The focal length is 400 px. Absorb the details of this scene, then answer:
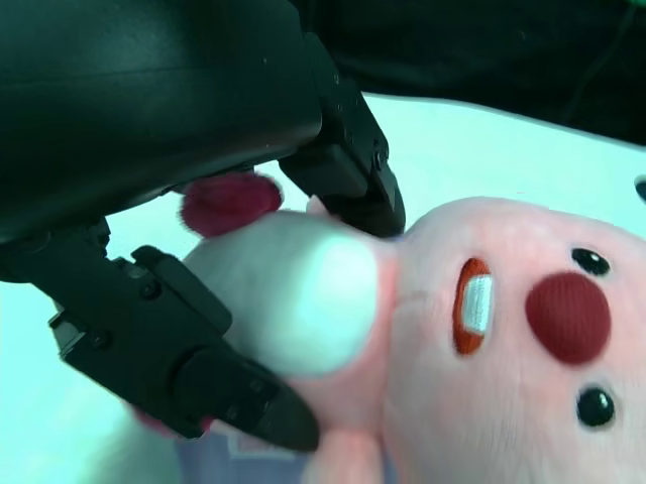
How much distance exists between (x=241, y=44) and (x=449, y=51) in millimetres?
687

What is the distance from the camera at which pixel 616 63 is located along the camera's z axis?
610mm

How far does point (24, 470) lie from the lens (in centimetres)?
18.0

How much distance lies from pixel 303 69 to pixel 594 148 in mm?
451

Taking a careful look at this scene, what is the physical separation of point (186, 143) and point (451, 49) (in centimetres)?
70.5

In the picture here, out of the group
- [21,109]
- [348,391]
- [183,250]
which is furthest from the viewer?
[183,250]

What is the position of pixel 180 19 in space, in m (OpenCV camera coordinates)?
(-0.023, -0.035, 0.062)

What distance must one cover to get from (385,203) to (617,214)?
329 mm

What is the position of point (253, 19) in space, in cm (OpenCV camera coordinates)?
(-1.4, -4.1, 7.3)

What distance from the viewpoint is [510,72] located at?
0.655m

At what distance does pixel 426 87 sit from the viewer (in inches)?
27.75

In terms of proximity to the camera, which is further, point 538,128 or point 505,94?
point 505,94

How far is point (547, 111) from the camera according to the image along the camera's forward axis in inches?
26.93

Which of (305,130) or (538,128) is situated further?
(538,128)

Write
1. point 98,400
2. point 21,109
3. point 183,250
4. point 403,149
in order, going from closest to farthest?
point 21,109
point 98,400
point 183,250
point 403,149

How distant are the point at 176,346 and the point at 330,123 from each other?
0.224 ft

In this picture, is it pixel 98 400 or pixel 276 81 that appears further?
pixel 98 400

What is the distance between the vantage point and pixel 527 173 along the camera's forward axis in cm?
37.9

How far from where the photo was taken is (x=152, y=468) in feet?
0.620

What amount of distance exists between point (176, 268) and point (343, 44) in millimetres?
721

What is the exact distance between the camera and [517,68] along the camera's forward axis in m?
0.649

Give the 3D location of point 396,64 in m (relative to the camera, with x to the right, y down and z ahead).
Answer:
(0.118, -0.312, 0.697)

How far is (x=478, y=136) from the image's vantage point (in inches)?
15.89
